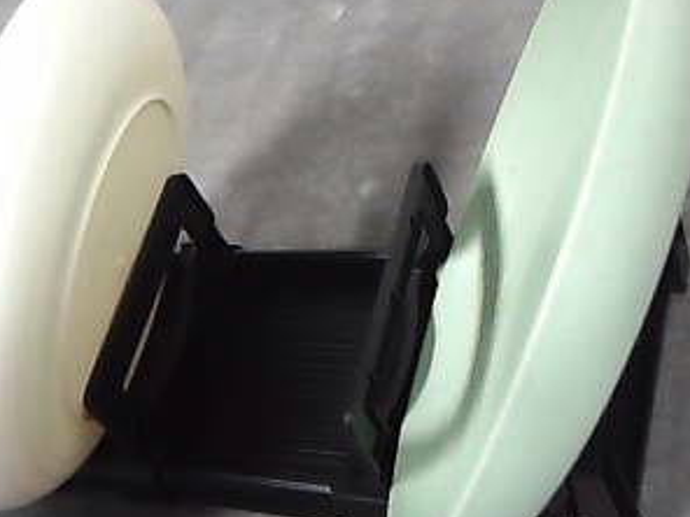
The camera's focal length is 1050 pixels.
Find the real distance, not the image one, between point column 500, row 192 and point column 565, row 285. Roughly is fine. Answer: About 0.19 metres.
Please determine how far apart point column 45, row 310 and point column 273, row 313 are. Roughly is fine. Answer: About 0.16 metres.
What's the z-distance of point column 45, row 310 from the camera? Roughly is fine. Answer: About 0.30 metres.
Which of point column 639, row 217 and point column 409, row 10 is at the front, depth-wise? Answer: Point column 639, row 217.
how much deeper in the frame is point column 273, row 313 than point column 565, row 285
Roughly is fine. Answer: About 0.23 metres.
